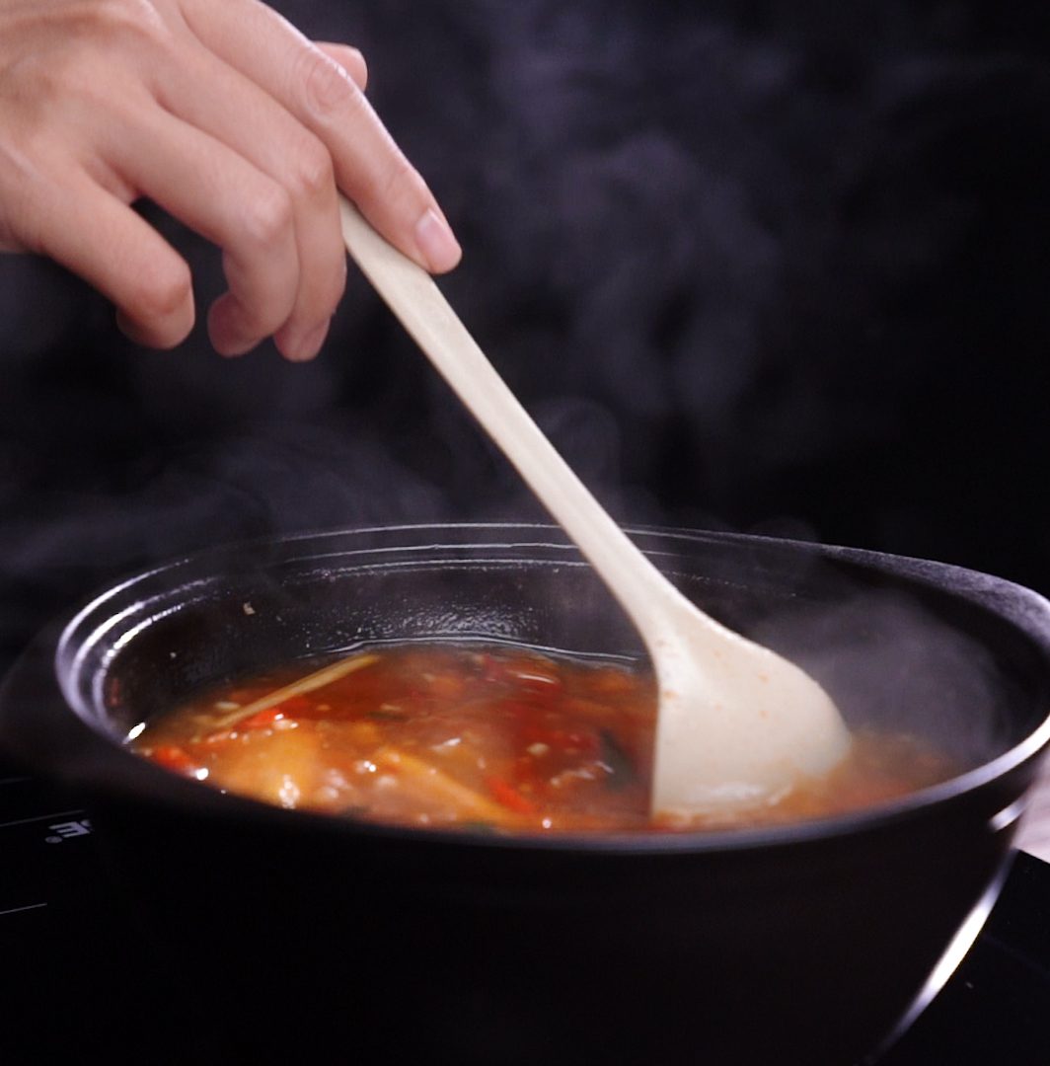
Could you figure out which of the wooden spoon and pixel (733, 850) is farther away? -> wooden spoon
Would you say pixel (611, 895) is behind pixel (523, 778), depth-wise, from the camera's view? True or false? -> False.
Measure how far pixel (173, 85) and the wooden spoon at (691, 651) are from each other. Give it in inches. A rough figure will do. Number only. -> 7
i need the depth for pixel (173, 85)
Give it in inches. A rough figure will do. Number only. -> 19
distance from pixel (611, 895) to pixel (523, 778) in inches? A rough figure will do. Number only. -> 5
